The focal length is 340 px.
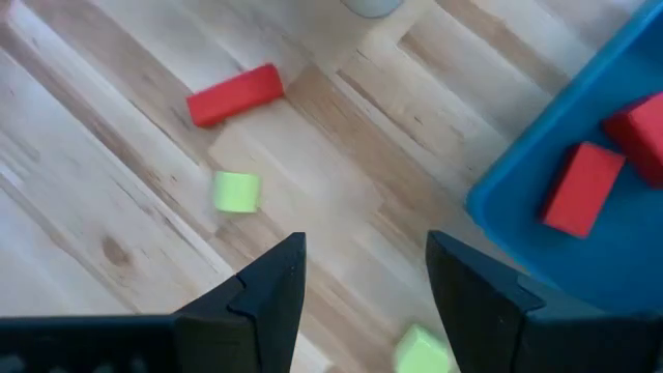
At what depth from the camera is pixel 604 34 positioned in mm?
243

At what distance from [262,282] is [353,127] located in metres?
0.211

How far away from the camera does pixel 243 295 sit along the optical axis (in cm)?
6.6

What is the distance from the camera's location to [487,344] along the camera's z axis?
7.0 centimetres

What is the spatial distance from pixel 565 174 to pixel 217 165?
10.51 inches

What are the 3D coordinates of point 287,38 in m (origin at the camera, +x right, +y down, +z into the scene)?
(-0.041, -0.122, 0.274)

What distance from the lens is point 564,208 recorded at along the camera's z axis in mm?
232

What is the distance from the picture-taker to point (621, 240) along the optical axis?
24.4 cm

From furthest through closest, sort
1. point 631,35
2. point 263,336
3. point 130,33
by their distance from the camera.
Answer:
point 130,33 > point 631,35 > point 263,336

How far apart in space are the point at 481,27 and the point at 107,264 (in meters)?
0.372

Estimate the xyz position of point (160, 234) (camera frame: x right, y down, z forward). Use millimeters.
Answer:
(-155, 41, 290)

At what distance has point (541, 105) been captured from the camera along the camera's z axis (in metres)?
0.250

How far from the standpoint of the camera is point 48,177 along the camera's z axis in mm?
302

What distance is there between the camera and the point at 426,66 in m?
0.261

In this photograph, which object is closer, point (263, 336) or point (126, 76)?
point (263, 336)

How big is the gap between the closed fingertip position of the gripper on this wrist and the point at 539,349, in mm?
60

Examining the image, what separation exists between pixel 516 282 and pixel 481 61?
231 mm

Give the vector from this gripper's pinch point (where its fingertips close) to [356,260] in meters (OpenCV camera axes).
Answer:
(0.005, 0.040, 0.161)

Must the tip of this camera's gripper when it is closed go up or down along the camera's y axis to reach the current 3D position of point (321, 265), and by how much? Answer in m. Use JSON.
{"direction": "down", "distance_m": 0.045}

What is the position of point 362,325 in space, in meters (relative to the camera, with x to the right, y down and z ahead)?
(0.019, 0.111, 0.270)

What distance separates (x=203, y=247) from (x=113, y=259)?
8.7 centimetres

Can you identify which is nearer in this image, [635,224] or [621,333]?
[621,333]

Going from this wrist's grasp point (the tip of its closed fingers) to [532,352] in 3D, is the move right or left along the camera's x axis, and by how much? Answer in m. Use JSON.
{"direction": "right", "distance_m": 0.022}

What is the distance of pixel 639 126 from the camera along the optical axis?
0.211 m

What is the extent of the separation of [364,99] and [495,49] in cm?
10.6

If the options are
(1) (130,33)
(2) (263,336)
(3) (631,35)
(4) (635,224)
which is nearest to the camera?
(2) (263,336)

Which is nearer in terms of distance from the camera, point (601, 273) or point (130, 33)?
point (601, 273)
